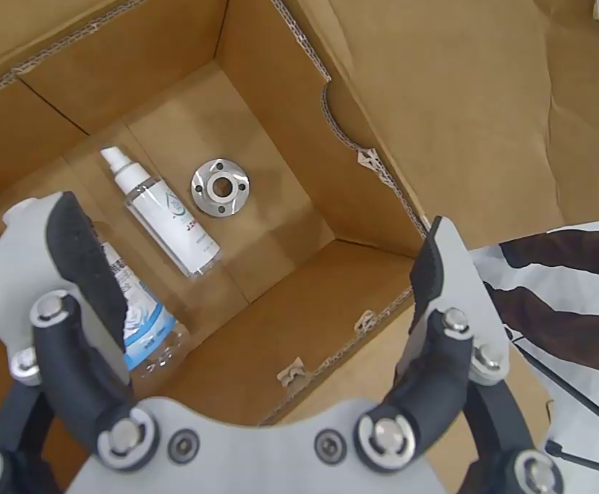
Question: Find which of the bottle @ (147, 324) and pixel (241, 471) lies farther from the camera.
Answer: The bottle @ (147, 324) is deeper.

Question: What's the camera's distance to the flange @ (221, 186)? No need to be exact.
Answer: About 32cm.

Question: Estimate how far from the lens the spray @ (166, 223) is. No need to be exact.
Answer: Around 29cm.

Question: Order pixel (74, 77) and pixel (31, 248) by distance to the camera: which is closest?
Answer: Pixel (31, 248) is nearer the lens.

Question: How far away from the viewer does pixel (95, 338) sit? No need to be exact.
Answer: Roughly 8cm.

Question: Find the distance between pixel (583, 460) and the camera. No need to be exact.
Answer: Roughly 132cm from the viewpoint.

Question: From the camera's point of view, which is nearer: pixel (516, 139) or pixel (288, 296)?
Answer: Pixel (516, 139).

